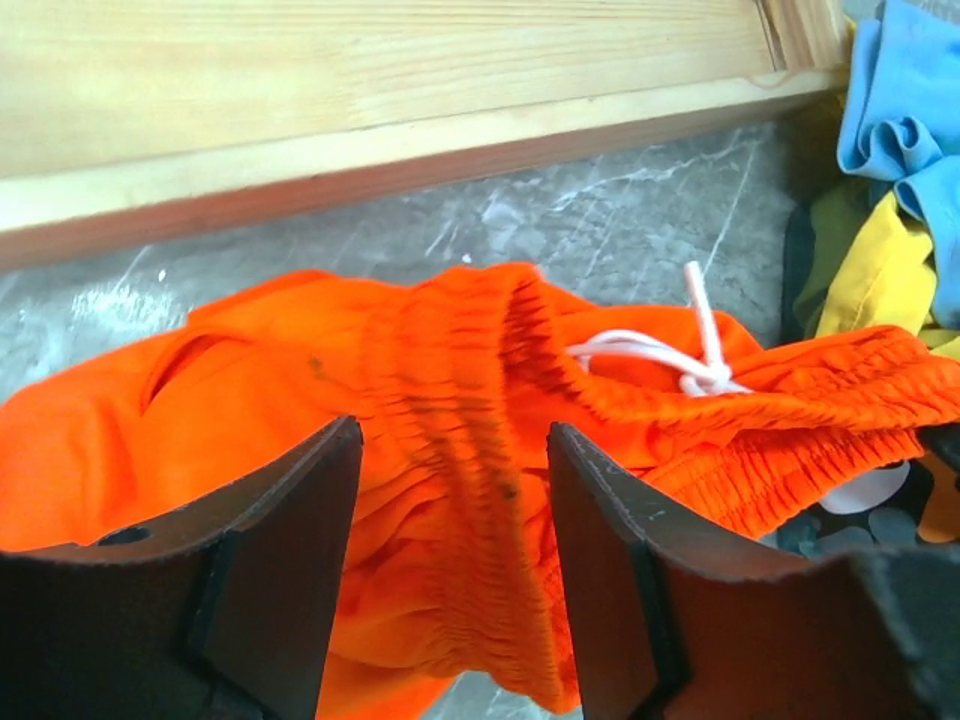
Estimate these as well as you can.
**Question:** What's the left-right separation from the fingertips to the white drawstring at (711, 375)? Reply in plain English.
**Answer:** The lateral offset of the white drawstring at (711, 375) from the gripper fingertips is 9.9 cm to the right.

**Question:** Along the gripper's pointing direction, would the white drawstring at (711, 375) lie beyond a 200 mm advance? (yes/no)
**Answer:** no

